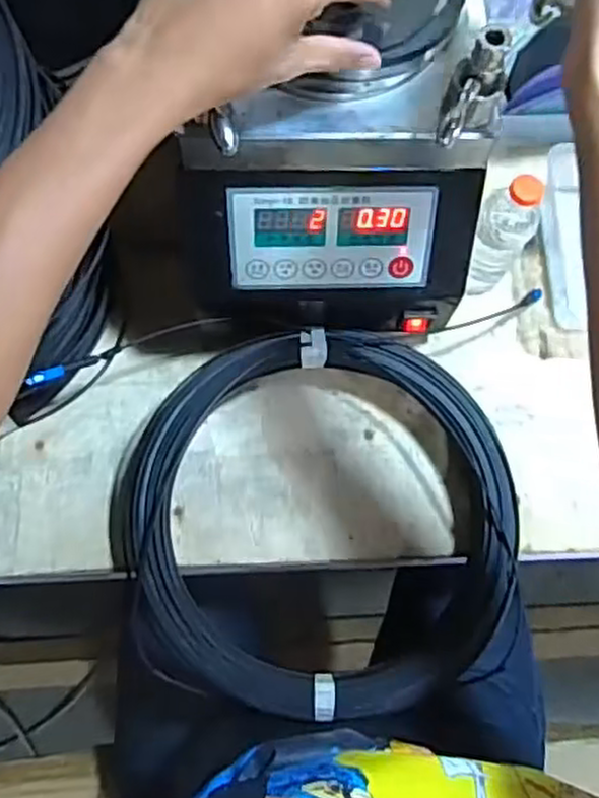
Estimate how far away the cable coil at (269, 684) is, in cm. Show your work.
Opposite edges: (113, 527), (518, 527)
Physical size ≈ 33.4 cm
Apparent size = 518 − 113 = 405 px
Focal length ≈ 740 px
Distance from the camera = focal length × physical size ÷ apparent size = 740 × 33.4 ÷ 405 = 61.0 cm
